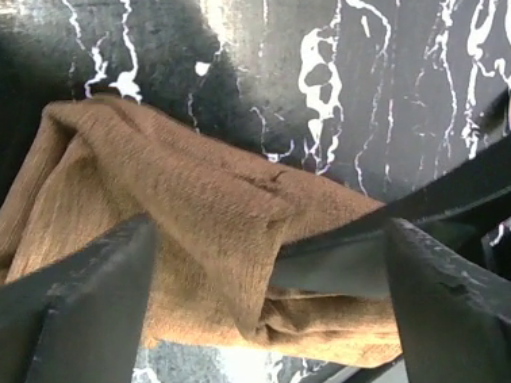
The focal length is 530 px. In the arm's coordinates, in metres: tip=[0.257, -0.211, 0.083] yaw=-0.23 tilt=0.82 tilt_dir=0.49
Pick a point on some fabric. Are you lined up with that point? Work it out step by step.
Fabric: at (107, 161)
Where the gripper would land if lowered vertically: (153, 154)
Error right in the picture ≈ -0.033 m
Error up in the picture ≈ 0.017 m
Picture right, in the arm's axes = (cos(yaw), sin(yaw)) = (cos(-0.23), sin(-0.23)) = (0.974, -0.228)
Picture up, in the arm's axes = (-sin(yaw), cos(yaw)) = (0.228, 0.974)
Move = error right × picture right + error up × picture up = -0.033 × (0.974, -0.228) + 0.017 × (0.228, 0.974) = (-0.028, 0.024) m
Target = tip + move = (0.257, -0.211) + (-0.028, 0.024) = (0.229, -0.187) m
Length of the move = √((-0.028)² + 0.024²) = 0.037 m
Lined up (within 0.02 m)? 0.037 ≥ 0.02, so no
